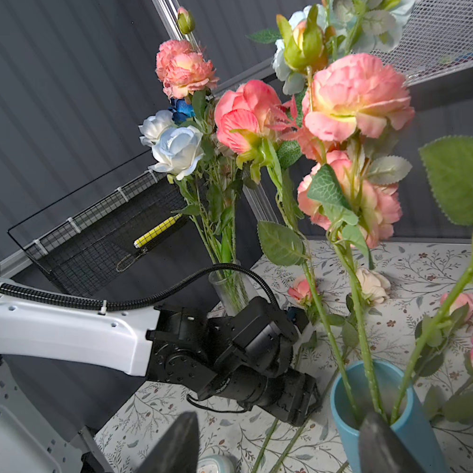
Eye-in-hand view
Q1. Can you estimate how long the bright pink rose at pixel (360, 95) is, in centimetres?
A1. Around 6.7cm long.

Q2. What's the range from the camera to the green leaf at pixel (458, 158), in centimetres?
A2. Maybe 14.2cm.

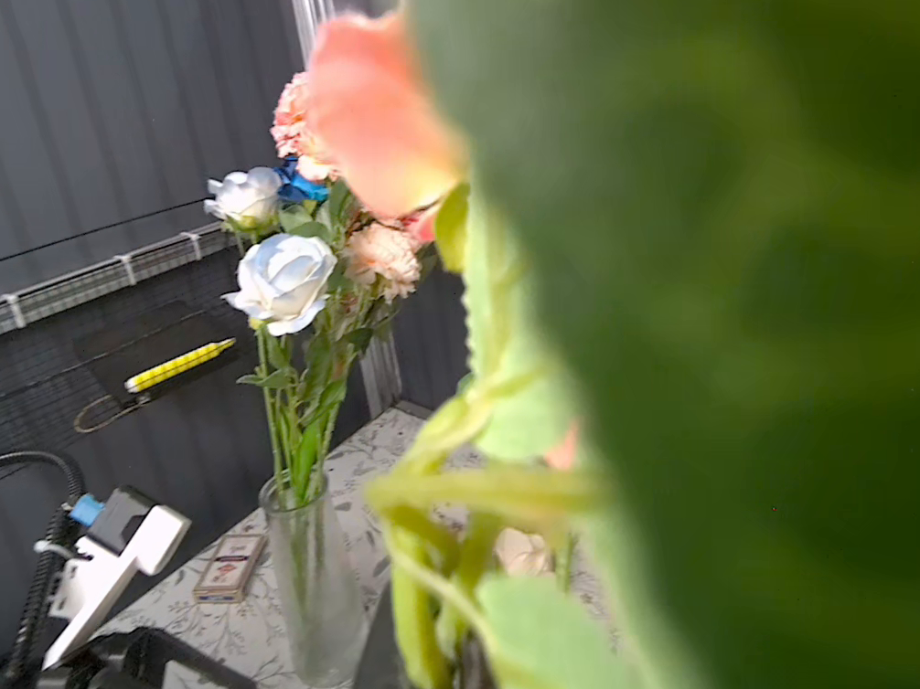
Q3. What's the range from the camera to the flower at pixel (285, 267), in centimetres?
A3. Maybe 45.0cm.

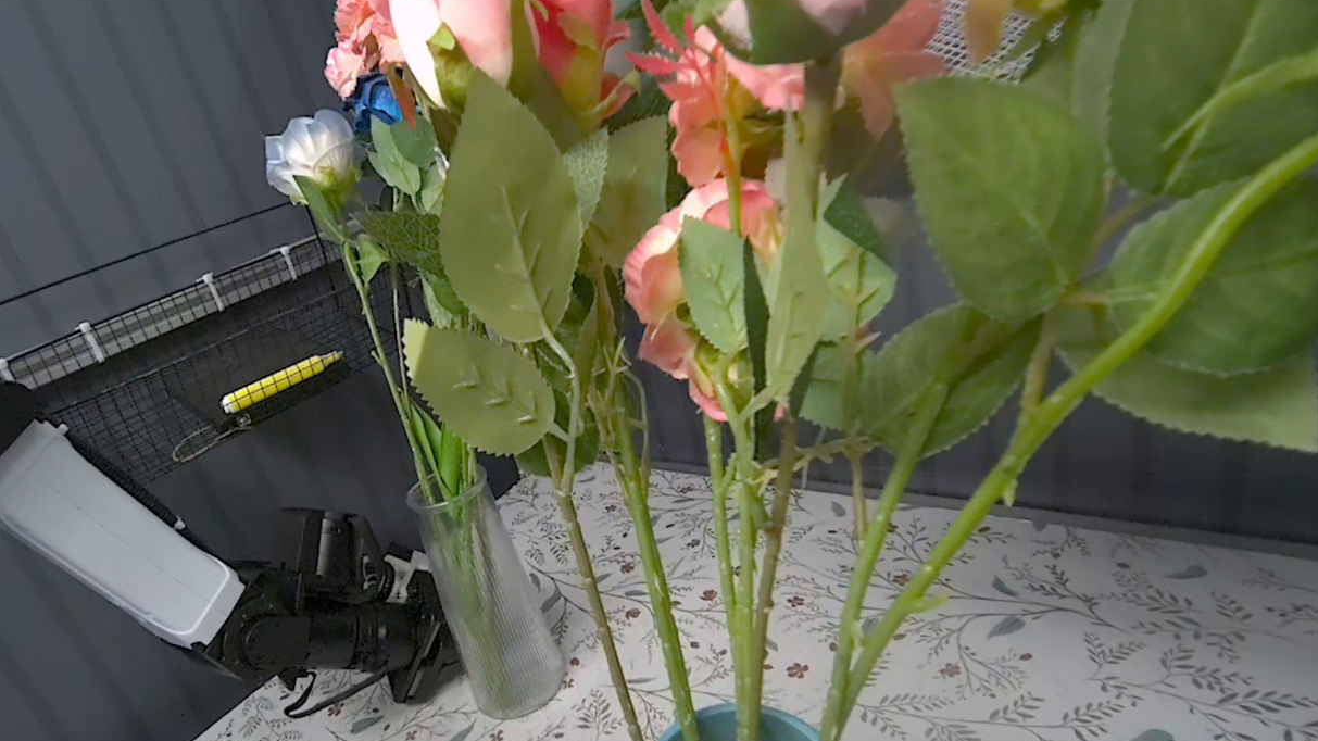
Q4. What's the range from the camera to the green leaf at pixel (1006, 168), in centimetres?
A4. Maybe 13.6cm.

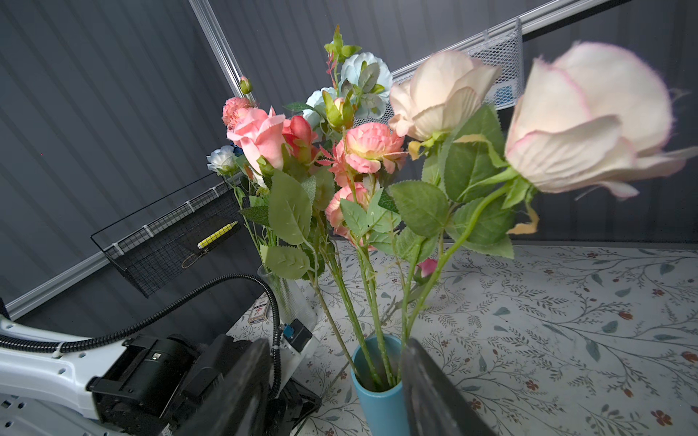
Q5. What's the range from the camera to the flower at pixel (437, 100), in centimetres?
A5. Maybe 17.7cm.

